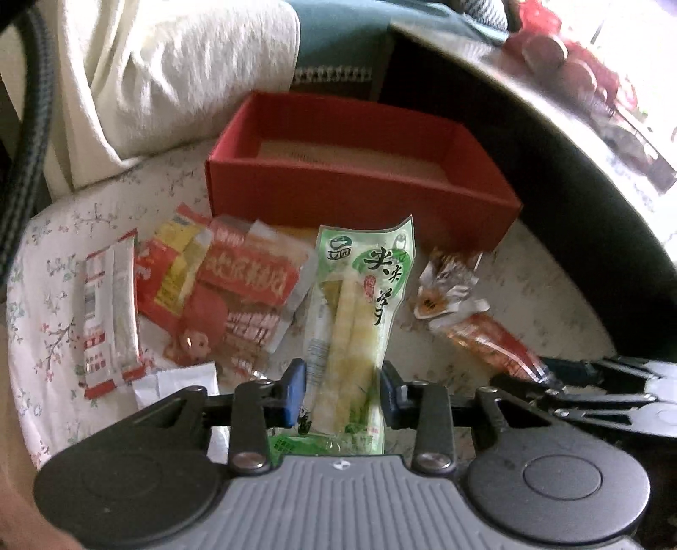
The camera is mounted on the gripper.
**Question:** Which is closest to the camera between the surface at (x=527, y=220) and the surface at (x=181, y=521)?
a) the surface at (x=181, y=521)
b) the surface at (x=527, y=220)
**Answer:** a)

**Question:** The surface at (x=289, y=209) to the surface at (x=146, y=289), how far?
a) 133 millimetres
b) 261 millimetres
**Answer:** a)

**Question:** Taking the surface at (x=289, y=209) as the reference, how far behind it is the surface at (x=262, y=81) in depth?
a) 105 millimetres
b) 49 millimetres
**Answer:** b)

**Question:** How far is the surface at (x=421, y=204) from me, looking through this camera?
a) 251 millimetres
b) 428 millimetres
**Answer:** a)

